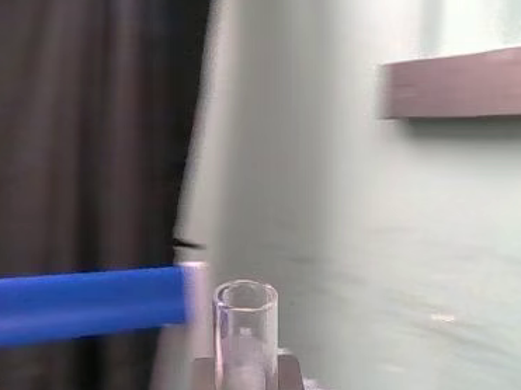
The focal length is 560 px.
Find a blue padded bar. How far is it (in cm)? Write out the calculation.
Location: (24, 310)
Opposite edges: (79, 274), (84, 335)
Span in the image = sqrt((84 - 79)**2 + (335 - 274)**2) = 61 px
Actual span ~ 6.7 cm
Depth = focal length * actual span / span in the image = 560 * 6.7 / 61 = 61.5 cm
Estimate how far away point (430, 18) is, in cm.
93.2
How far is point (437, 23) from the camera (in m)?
0.919
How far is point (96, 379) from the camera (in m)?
1.182
